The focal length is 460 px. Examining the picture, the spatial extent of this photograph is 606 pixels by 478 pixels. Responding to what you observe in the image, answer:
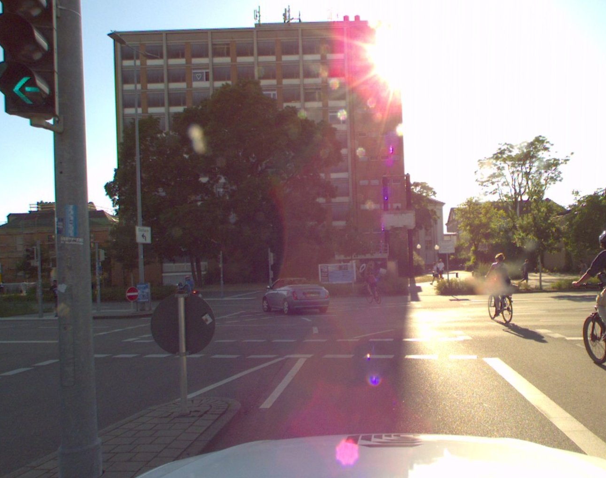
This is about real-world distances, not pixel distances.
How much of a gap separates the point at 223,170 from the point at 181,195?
24.9 ft

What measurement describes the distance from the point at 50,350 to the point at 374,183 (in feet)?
206

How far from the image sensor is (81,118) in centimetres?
343

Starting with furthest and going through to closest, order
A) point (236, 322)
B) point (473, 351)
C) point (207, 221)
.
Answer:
point (207, 221)
point (236, 322)
point (473, 351)

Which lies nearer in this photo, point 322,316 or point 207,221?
point 322,316

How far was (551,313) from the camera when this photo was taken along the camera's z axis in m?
12.4

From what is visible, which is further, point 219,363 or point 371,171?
point 371,171

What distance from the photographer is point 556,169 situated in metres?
57.1

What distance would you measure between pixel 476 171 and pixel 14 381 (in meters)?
56.1

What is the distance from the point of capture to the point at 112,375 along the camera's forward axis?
23.8 feet

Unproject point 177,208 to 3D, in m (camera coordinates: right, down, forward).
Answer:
(-10.14, -2.44, 40.94)

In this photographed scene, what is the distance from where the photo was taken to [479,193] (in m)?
58.1

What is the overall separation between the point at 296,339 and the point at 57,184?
7.30 m

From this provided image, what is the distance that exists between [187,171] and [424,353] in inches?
1511

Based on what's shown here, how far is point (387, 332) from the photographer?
10009 millimetres

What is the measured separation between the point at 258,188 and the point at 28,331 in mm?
26886

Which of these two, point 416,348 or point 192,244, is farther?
point 192,244

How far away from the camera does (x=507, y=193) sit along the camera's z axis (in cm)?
5992

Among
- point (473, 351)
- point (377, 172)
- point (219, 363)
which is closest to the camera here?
point (473, 351)

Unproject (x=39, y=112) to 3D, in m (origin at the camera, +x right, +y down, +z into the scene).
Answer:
(-1.67, -0.81, 3.35)

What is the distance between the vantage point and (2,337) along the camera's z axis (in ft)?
47.5

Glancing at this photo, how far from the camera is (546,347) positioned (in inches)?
276

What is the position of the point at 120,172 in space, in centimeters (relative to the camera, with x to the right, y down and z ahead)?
(-1526, -555, 4282)
